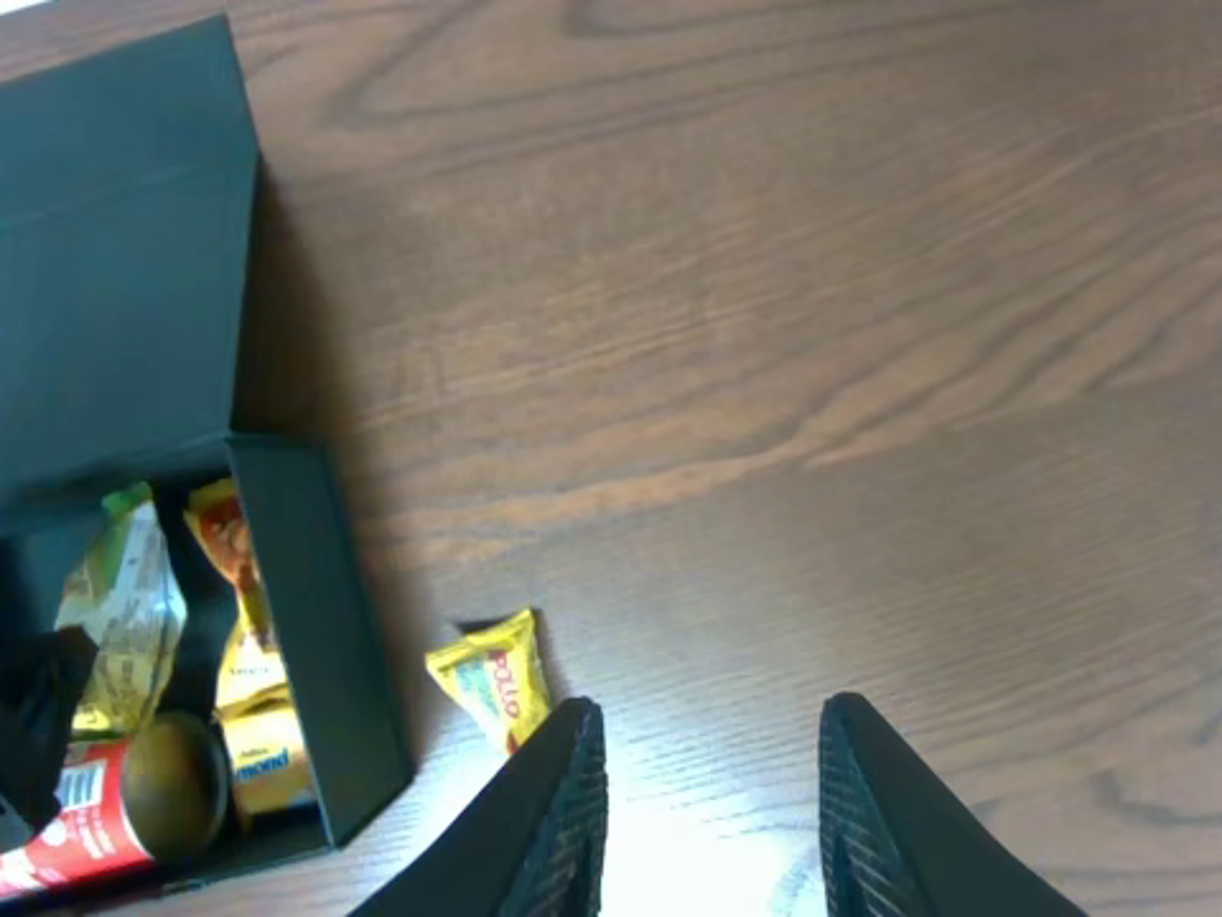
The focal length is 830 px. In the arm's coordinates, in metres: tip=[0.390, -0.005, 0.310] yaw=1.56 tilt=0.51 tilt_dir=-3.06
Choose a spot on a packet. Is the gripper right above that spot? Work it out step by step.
Packet: pixel (126, 599)
Spot straight below the gripper: (736, 573)
Error right in the picture ≈ -0.282 m
Error up in the picture ≈ -0.014 m
Picture right, in the arm's axes = (cos(yaw), sin(yaw)) = (cos(1.56), sin(1.56)) = (0.011, 1.000)
Picture up, in the arm's axes = (-sin(yaw), cos(yaw)) = (-1.000, 0.011)
Move = error right × picture right + error up × picture up = -0.282 × (0.011, 1.000) + (-0.014) × (-1.000, 0.011) = (0.011, -0.282) m
New position = tip + move = (0.390, -0.005) + (0.011, -0.282) = (0.401, -0.287) m
Length of the move = √(0.011² + (-0.282)²) = 0.282 m
Lined up (within 0.02 m)? 0.282 ≥ 0.02, so no
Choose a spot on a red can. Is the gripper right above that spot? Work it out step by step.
Red can: pixel (141, 790)
Spot straight below the gripper: (736, 573)
Error right in the picture ≈ -0.263 m
Error up in the picture ≈ -0.097 m
Picture right, in the arm's axes = (cos(yaw), sin(yaw)) = (cos(1.56), sin(1.56)) = (0.011, 1.000)
Picture up, in the arm's axes = (-sin(yaw), cos(yaw)) = (-1.000, 0.011)
Move = error right × picture right + error up × picture up = -0.263 × (0.011, 1.000) + (-0.097) × (-1.000, 0.011) = (0.094, -0.264) m
New position = tip + move = (0.390, -0.005) + (0.094, -0.264) = (0.484, -0.269) m
Length of the move = √(0.094² + (-0.264)²) = 0.280 m
Lined up (within 0.02 m)? 0.280 ≥ 0.02, so no
